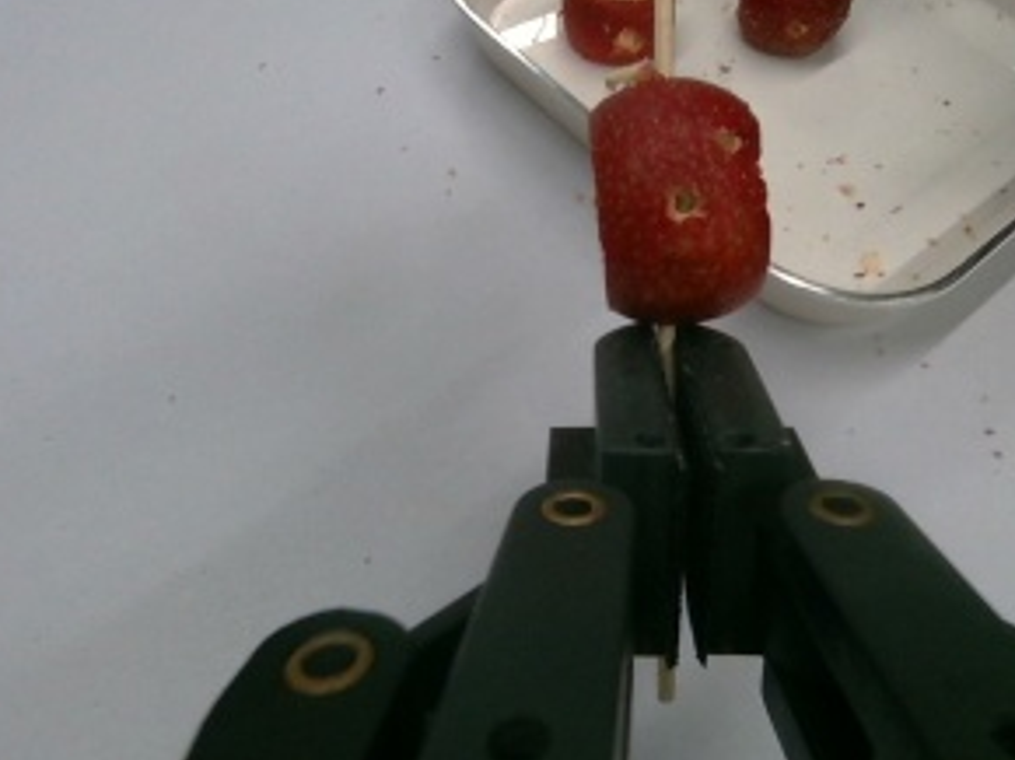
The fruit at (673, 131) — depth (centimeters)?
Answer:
8.7 centimeters
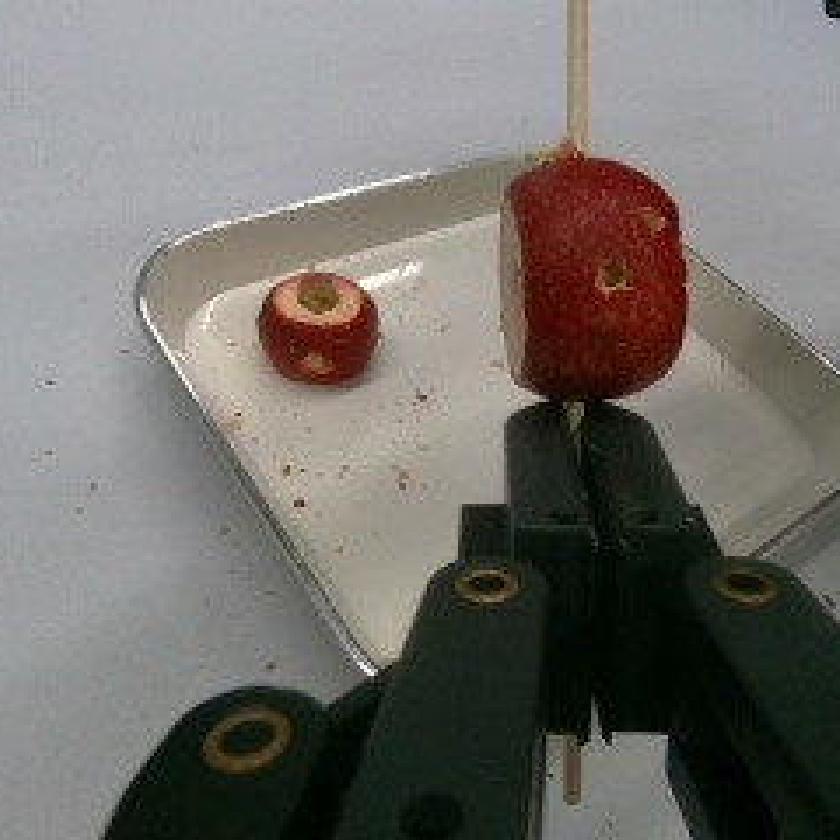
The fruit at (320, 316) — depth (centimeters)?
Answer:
18.4 centimeters
